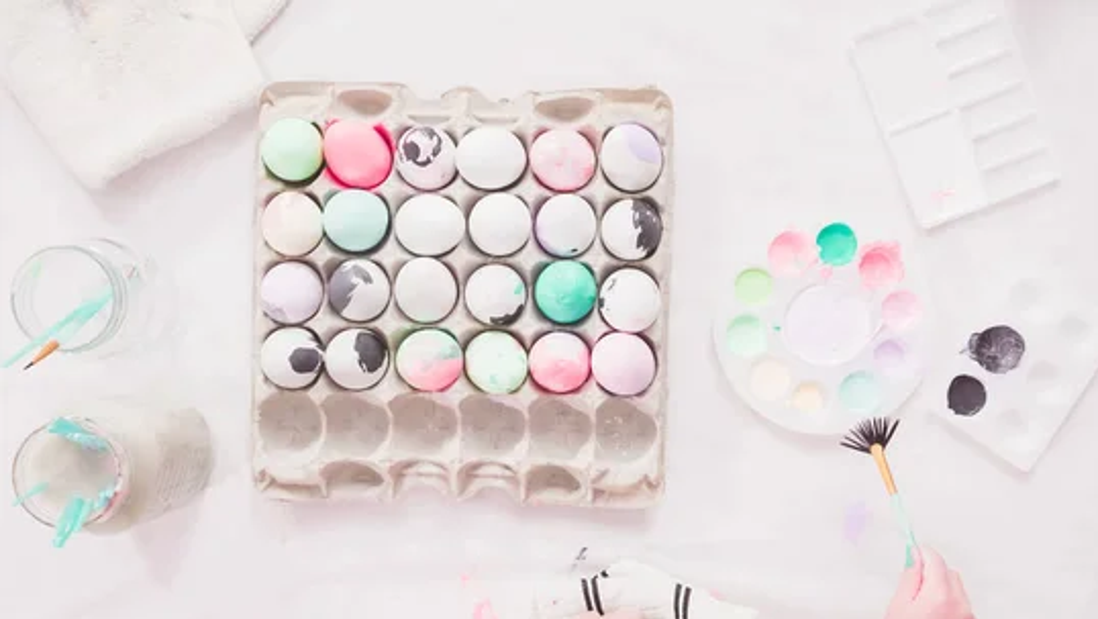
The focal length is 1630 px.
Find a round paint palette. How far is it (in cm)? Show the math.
Position in the image: (823, 329)
Opposite edges: (721, 362), (921, 297)
Apparent size = sqrt((921 - 721)^2 + (362 - 297)^2) = 210 px
Actual size ≈ 15.7 cm
Depth = focal length * actual size / apparent size = 1630 * 15.7 / 210 = 121.9 cm
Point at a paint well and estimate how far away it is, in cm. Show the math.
Position in the image: (827, 325)
Opposite edges: (784, 329), (870, 321)
Apparent size = sqrt((870 - 784)^2 + (329 - 321)^2) = 86 px
Actual size ≈ 6.4 cm
Depth = focal length * actual size / apparent size = 1630 * 6.4 / 86 = 121.3 cm
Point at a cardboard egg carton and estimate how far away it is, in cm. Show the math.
Position in the image: (464, 413)
Opposite edges: (447, 491), (488, 99)
Apparent size = sqrt((488 - 447)^2 + (491 - 99)^2) = 394 px
Actual size ≈ 28.9 cm
Depth = focal length * actual size / apparent size = 1630 * 28.9 / 394 = 119.6 cm
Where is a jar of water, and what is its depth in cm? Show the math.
Position in the image: (113, 464)
Opposite edges: (13, 483), (211, 448)
Apparent size = sqrt((211 - 13)^2 + (483 - 448)^2) = 201 px
Actual size ≈ 14.0 cm
Depth = focal length * actual size / apparent size = 1630 * 14.0 / 201 = 113.5 cm
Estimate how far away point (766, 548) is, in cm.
123.7
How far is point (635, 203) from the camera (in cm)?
114.9
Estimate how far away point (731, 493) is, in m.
1.237
